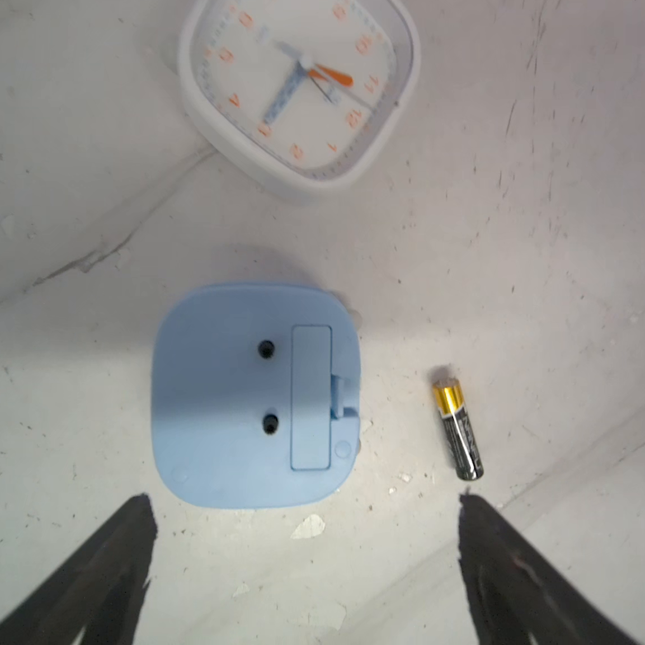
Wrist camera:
The light blue alarm seen at x=257, y=347 measures 3.4 inches across.
Seen from the camera, the light blue alarm seen at x=257, y=347 lies at a depth of 6.3 inches.
The distance between the camera and the white clock seen at x=298, y=53 comes out to 6.4 inches.
